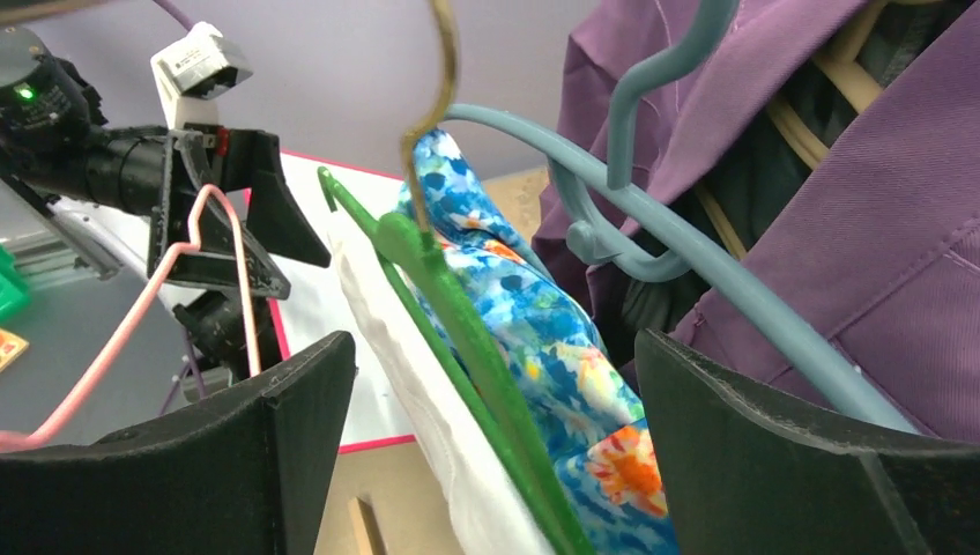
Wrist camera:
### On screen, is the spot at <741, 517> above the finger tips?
no

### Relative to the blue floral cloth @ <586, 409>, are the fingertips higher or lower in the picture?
higher

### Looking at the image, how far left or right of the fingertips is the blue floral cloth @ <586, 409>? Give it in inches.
right by 1.4 in

